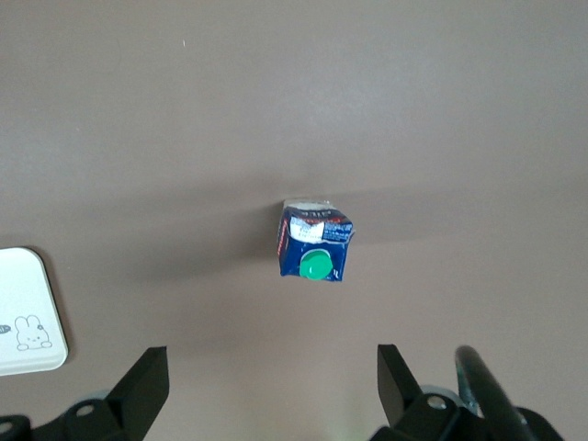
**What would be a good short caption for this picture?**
Small blue carton on a plain surface

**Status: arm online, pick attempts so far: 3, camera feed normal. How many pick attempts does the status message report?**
The status message reports 3 pick attempts.

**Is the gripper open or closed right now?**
It's open.

**Compute the depth of the surface at (x=61, y=276) in camera coordinates. Report lengths in inches. Round it. Tell me briefly.**
The depth of the surface at (x=61, y=276) is 23 inches.

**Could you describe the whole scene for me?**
A small blue carton with a green cap sits near the middle of a plain greyish-beige surface. At the left edge, part of a white item with rounded corners and a bunny drawing is visible. Black gripper parts reach in from the bottom of the view.

**How far away from the viewer does the milk at pixel (x=315, y=243) sit, in inches? Round it. Answer in a sentence.**
The distance from the camera to the milk at pixel (x=315, y=243) comes out to 14 inches.

